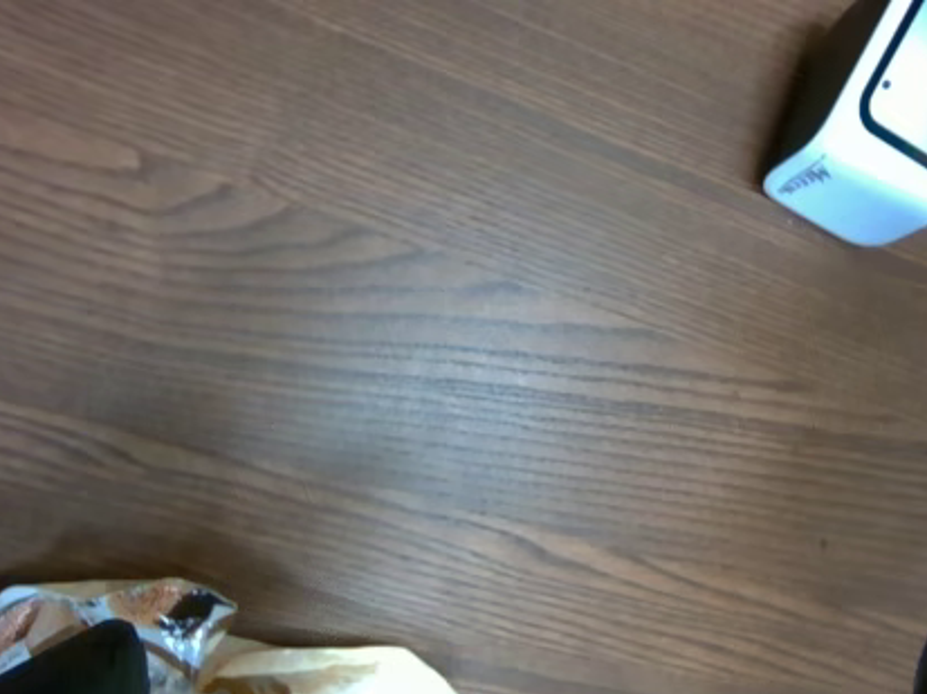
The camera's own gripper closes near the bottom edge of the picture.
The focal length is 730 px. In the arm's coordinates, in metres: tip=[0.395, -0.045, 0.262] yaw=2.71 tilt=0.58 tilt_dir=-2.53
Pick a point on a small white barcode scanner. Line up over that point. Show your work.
Small white barcode scanner: at (919, 64)
Spot straight below the gripper: (347, 492)
Gap right in the picture ≈ 0.270 m
Gap up in the picture ≈ 0.216 m
Picture right, in the arm's axes = (cos(yaw), sin(yaw)) = (cos(2.71), sin(2.71)) = (-0.908, 0.418)
Picture up, in the arm's axes = (-sin(yaw), cos(yaw)) = (-0.418, -0.908)
Move = gap right * picture right + gap up * picture up = 0.270 * (-0.908, 0.418) + 0.216 * (-0.418, -0.908) = (-0.335, -0.083) m
Goal = tip + move = (0.395, -0.045) + (-0.335, -0.083) = (0.060, -0.128) m
Length of the move = sqrt((-0.335)^2 + (-0.083)^2) = 0.345 m
Already lined up (within 0.02 m)? 0.345 >= 0.02, so no
